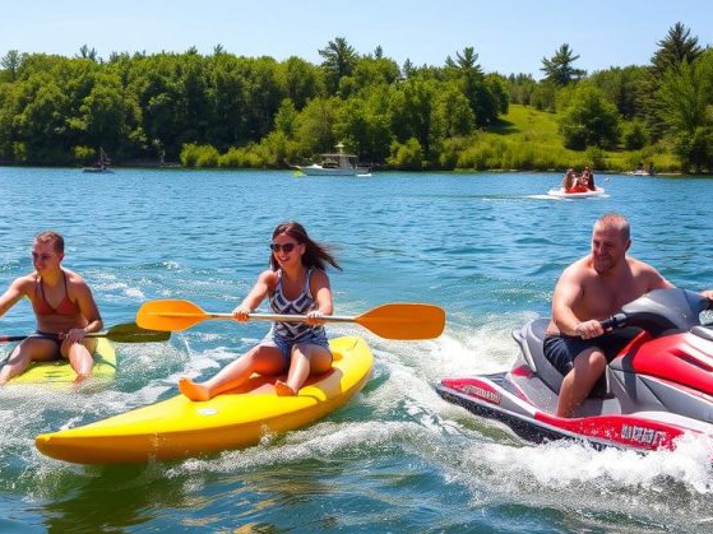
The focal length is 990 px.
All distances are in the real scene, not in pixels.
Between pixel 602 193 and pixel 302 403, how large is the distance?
30.3m

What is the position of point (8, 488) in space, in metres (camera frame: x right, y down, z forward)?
(-1.97, 1.26, 5.50)

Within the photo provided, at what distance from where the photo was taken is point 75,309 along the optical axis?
27.3ft

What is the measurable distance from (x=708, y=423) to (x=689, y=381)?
30 cm

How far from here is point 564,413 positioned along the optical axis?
6.22 metres

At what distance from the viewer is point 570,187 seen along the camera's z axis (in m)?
34.9

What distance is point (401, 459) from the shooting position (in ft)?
20.0

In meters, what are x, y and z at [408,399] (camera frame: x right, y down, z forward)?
(0.41, 1.04, 7.77)

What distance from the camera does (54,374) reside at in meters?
7.72

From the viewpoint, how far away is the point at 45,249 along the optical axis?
7.86 meters

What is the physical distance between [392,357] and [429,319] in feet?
5.68

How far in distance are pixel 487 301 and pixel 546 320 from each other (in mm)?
5324

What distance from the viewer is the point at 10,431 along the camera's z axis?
6521 mm

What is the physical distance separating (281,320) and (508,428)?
179 cm

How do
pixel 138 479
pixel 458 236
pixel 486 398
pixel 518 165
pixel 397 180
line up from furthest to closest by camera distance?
pixel 518 165, pixel 397 180, pixel 458 236, pixel 486 398, pixel 138 479

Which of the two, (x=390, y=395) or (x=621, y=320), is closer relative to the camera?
(x=621, y=320)

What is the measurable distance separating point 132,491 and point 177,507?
41cm

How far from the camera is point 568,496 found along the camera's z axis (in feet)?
17.4

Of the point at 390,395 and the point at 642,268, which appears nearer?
the point at 642,268

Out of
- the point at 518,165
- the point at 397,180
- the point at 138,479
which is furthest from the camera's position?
the point at 518,165

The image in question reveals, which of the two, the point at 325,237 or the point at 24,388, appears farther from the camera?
the point at 325,237

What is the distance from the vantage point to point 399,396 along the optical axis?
784cm

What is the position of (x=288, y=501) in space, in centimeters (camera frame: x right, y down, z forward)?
(-37, 127, 534)
